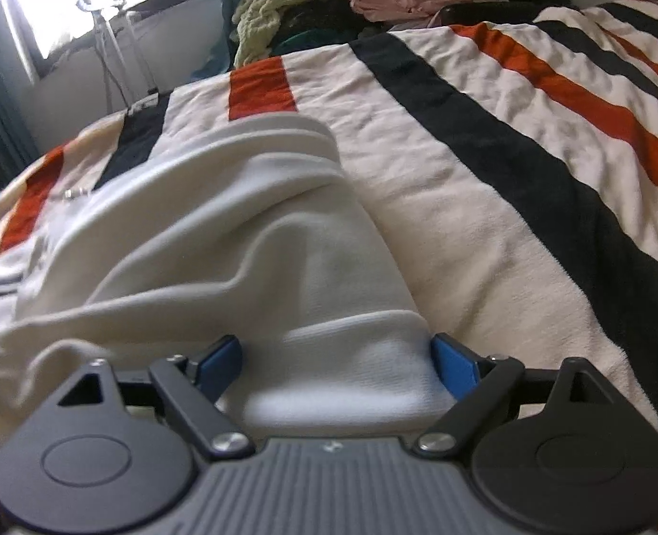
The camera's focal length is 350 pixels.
**Question:** Tell me the distance from the camera to the striped bed blanket at pixel [495, 161].
1) 26.6 centimetres
2) 46.6 centimetres
**Answer:** 1

**Question:** Report the depth value at the spot at pixel [403, 261].
1) 20.5 centimetres
2) 41.6 centimetres
**Answer:** 1

**Question:** Given 70 centimetres, is the spot at pixel [303, 58] nearer the camera than that?
1) Yes
2) No
**Answer:** 1

**Question:** Depth ordering question: the spot at pixel [81, 86] in front of the spot at pixel [341, 142] relative to the camera?
1) Yes
2) No
**Answer:** 2

**Question:** The spot at pixel [476, 12] or the spot at pixel [189, 271], which one's closer?
1) the spot at pixel [476, 12]
2) the spot at pixel [189, 271]
**Answer:** 2

